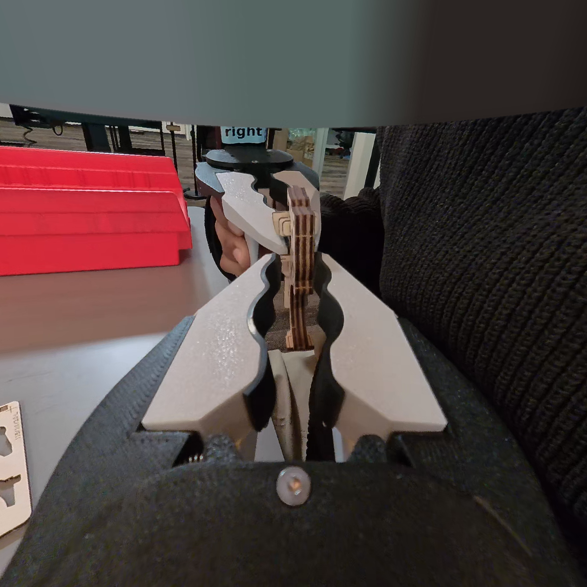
**Question:** depth check: the point at 28,136 vs the point at 134,172, which is farther
**Answer:** point at 28,136

**Question:** closest to cam between the point at 335,477 and the point at 104,329?
**Answer:** point at 335,477

**Question:** Would you say the point at 494,324 lies more than 30 cm from where the camera is? Return a boolean.
**Answer:** false

